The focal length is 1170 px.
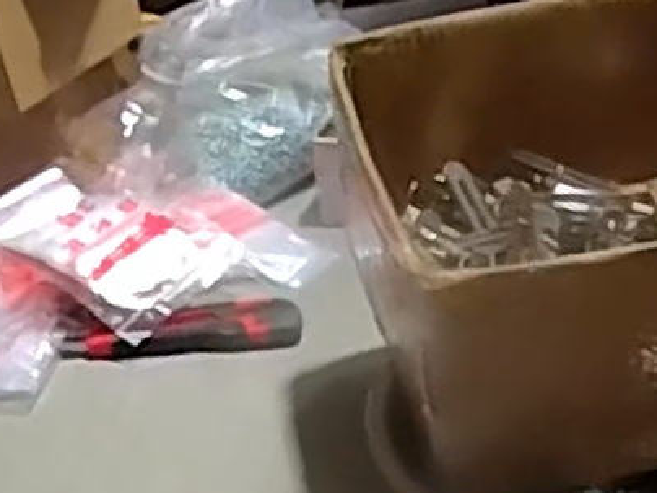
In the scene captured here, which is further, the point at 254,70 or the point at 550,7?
the point at 254,70

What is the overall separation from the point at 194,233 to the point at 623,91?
0.294m

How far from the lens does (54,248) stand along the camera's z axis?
0.793 m

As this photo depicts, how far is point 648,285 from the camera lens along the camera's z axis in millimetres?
445

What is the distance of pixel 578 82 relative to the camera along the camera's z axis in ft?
2.229

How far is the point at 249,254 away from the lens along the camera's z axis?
2.652ft

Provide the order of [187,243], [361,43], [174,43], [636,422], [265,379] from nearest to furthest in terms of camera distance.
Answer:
[636,422] → [361,43] → [265,379] → [187,243] → [174,43]

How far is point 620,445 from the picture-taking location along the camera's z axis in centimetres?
49.4

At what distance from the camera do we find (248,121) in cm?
92.6

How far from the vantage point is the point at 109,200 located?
0.832m

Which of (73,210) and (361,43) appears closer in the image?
(361,43)

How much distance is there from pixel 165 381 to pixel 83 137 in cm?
25.9

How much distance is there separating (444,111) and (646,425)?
0.799ft

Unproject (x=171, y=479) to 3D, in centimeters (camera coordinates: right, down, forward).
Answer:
(-8.4, 12.5, 63.1)

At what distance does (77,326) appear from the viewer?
30.60 inches

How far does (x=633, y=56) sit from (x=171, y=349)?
0.331 meters

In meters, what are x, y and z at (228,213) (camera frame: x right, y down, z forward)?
(-0.071, -0.022, 0.868)

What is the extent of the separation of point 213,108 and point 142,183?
88mm

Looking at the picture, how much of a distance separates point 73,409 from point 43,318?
0.087 meters

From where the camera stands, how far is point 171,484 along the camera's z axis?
2.058ft

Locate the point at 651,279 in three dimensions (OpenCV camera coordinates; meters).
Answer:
(0.124, 0.012, 0.444)

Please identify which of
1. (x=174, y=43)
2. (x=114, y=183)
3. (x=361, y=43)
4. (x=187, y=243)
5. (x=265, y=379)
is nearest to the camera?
(x=361, y=43)

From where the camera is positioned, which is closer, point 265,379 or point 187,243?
point 265,379
